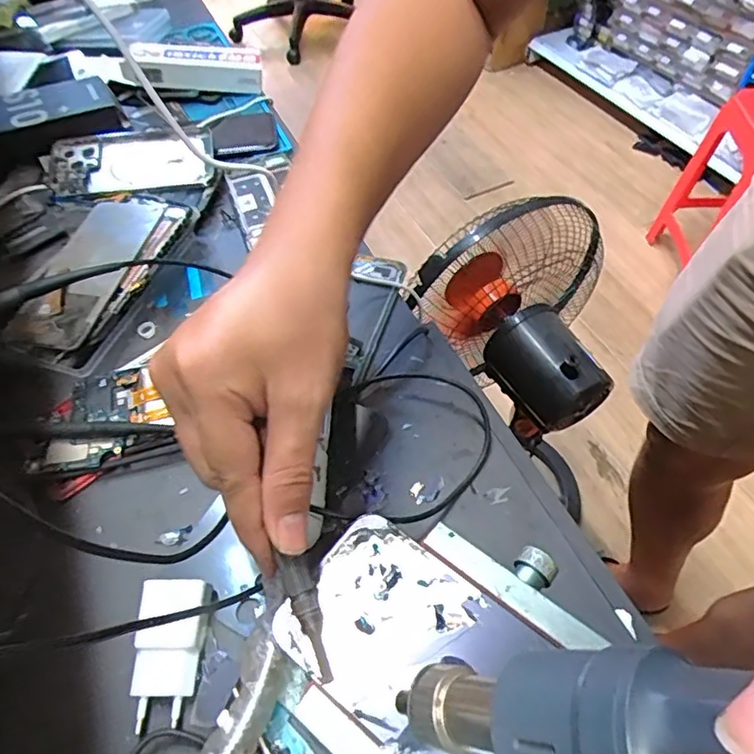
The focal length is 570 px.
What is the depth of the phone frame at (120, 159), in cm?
59.1
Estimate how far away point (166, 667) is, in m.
0.298
